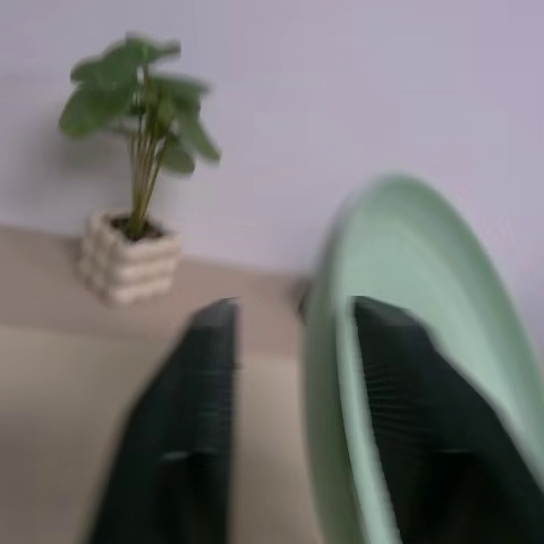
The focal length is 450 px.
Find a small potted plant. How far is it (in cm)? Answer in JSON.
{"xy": [132, 101], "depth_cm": 43.9}
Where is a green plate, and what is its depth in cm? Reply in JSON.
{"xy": [401, 248], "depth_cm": 20.6}
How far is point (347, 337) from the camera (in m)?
0.100
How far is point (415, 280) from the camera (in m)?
0.213
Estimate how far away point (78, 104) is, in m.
0.426
